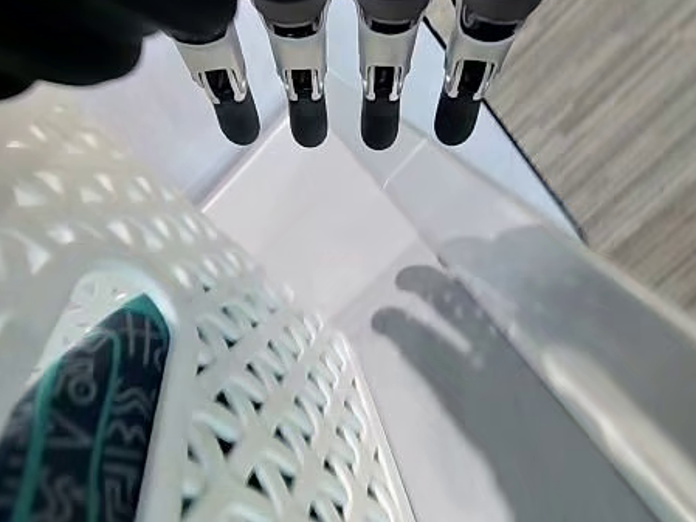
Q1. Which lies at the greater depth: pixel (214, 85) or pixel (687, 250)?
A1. pixel (687, 250)

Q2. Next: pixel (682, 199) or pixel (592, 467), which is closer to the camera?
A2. pixel (592, 467)

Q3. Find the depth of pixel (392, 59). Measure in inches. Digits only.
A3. 5.5

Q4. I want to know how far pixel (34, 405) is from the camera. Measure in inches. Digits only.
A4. 2.4

